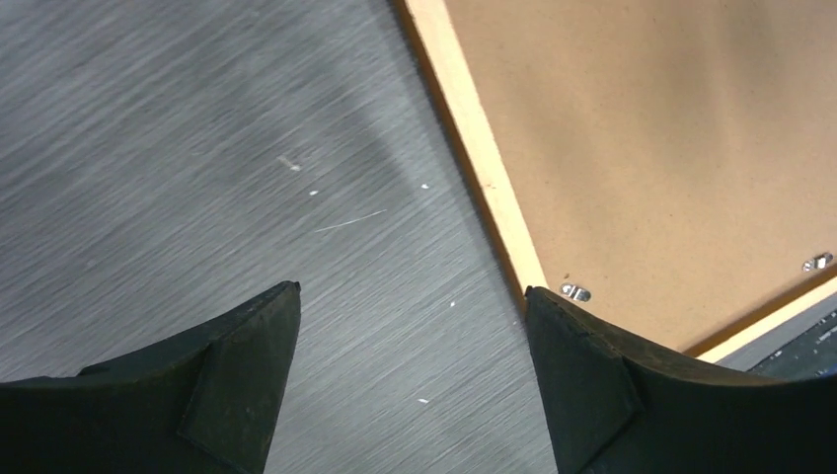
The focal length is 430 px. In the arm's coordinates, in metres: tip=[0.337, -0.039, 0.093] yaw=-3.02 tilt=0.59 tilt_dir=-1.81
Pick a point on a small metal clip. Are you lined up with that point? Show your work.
Small metal clip: pixel (579, 291)
Spot straight below the gripper: (379, 228)
Gap right in the picture ≈ 0.120 m
Gap up in the picture ≈ -0.047 m
Picture right, in the arm's axes = (cos(yaw), sin(yaw)) = (cos(-3.02), sin(-3.02)) = (-0.993, -0.121)
Picture up, in the arm's axes = (-sin(yaw), cos(yaw)) = (0.121, -0.993)
Move = gap right * picture right + gap up * picture up = 0.120 * (-0.993, -0.121) + (-0.047) * (0.121, -0.993) = (-0.125, 0.032) m
New position = tip + move = (0.337, -0.039) + (-0.125, 0.032) = (0.212, -0.007) m
Distance to move = sqrt((-0.125)^2 + 0.032^2) = 0.129 m
Lined up (within 0.02 m)? 0.129 >= 0.02, so no
